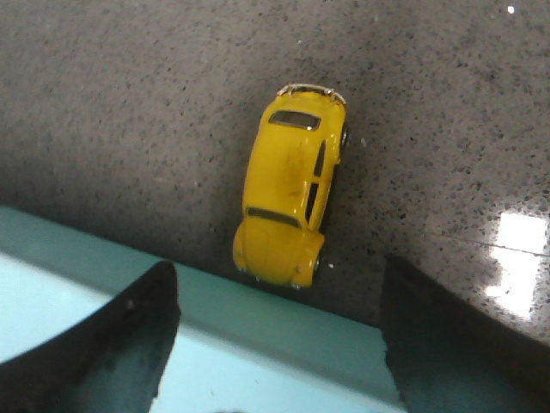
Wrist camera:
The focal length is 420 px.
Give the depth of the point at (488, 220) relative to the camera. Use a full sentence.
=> The point at (488, 220) has a depth from the camera of 0.21 meters.
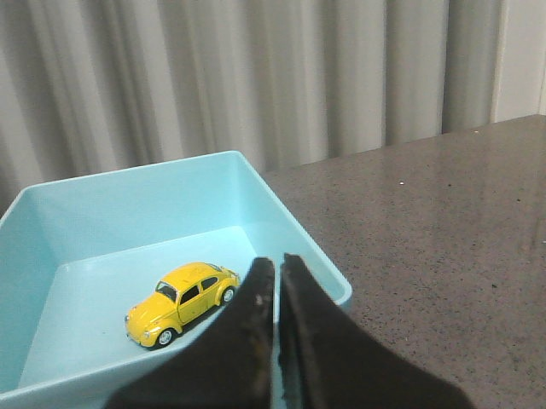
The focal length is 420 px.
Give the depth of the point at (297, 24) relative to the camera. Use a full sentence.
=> The point at (297, 24) has a depth from the camera of 0.68 meters.
